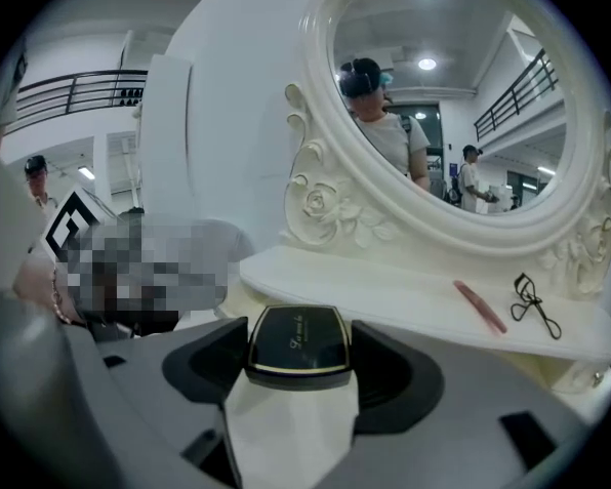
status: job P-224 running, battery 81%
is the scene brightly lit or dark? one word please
bright
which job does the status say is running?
job P-224
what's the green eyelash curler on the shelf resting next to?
the eyelash curler is actually black, and it's next to a thin pinkish item.
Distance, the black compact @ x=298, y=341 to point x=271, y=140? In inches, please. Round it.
16 inches
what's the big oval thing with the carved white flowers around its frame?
it's a mirror in an ornate white frame.
